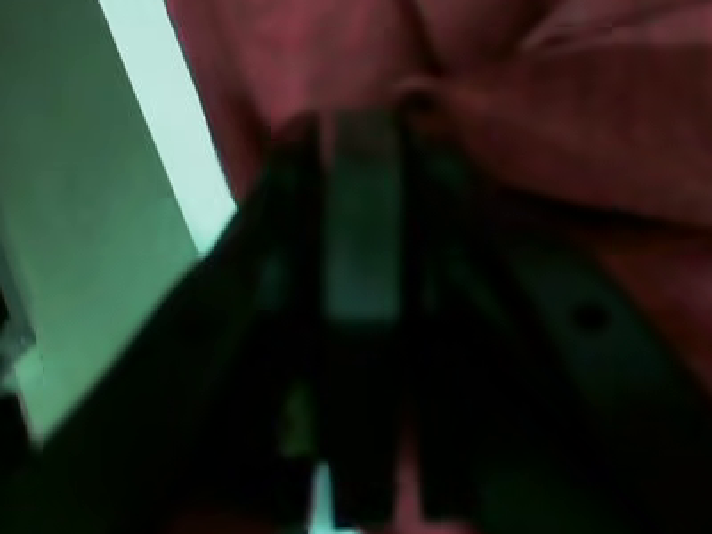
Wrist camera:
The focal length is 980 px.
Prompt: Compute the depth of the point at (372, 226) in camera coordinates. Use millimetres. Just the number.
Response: 95

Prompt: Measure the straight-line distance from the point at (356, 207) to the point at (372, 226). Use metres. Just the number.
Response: 0.003

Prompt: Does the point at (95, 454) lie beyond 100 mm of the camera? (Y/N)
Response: N

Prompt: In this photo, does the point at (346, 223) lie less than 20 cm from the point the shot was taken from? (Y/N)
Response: Y

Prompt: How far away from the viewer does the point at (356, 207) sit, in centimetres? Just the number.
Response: 9.6

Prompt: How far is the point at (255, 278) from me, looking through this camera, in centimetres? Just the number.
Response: 9.0

